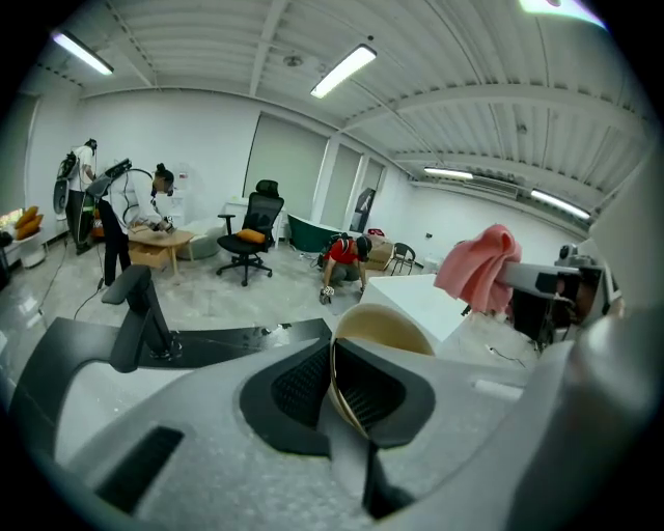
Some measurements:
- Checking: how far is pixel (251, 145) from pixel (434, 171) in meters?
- 3.99 m
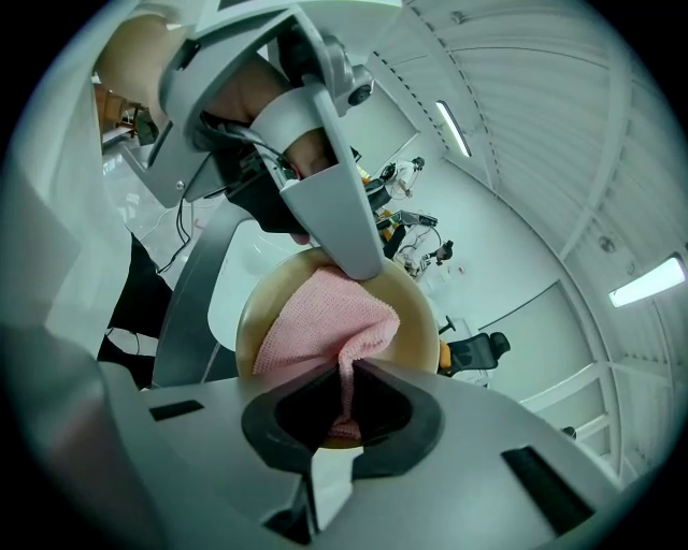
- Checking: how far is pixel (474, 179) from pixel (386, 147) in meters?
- 2.18 m
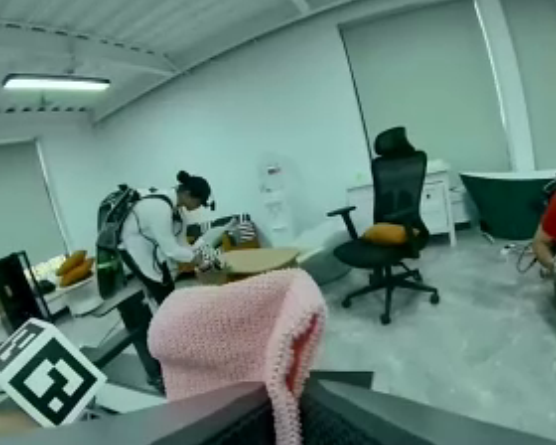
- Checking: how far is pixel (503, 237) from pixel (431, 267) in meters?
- 0.82 m
